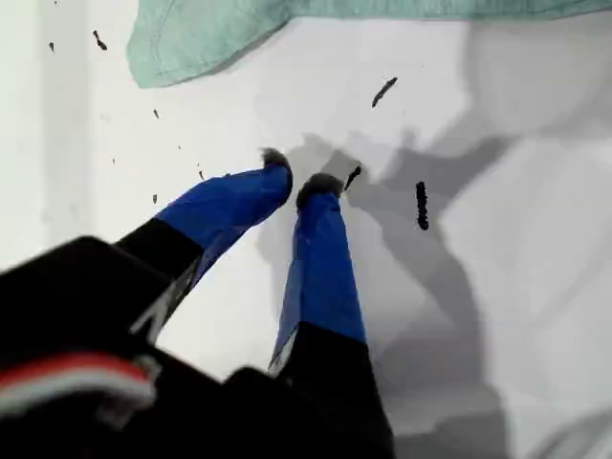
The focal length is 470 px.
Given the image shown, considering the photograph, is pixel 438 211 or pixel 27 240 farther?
pixel 27 240

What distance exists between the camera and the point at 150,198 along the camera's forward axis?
198 mm

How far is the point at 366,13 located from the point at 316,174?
5.2cm

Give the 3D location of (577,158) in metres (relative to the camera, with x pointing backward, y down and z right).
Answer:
(-0.128, -0.019, 0.074)

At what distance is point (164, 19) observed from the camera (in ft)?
0.509

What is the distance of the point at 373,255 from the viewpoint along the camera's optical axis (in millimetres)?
163

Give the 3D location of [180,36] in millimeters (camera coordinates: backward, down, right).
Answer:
(-154, -63, -40)

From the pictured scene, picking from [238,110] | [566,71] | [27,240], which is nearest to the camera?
[566,71]

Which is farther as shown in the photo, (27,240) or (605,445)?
(27,240)

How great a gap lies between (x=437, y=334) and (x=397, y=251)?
1.26 inches

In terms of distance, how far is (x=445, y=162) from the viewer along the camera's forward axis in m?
0.143

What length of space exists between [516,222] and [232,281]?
0.111m

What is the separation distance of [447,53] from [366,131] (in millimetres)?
32

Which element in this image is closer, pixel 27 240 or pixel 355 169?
pixel 355 169

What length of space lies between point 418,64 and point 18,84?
0.178 meters

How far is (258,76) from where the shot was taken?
160 millimetres

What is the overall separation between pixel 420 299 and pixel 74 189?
161mm

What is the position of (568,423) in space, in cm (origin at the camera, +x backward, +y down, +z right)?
(-15.3, 6.3, 8.6)

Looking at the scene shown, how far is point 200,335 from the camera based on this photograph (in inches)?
8.39

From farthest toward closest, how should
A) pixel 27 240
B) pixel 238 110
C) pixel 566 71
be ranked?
pixel 27 240 → pixel 238 110 → pixel 566 71

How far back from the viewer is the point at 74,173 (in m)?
0.214

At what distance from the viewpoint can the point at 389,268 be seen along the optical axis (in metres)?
0.162

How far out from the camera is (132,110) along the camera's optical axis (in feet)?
0.618
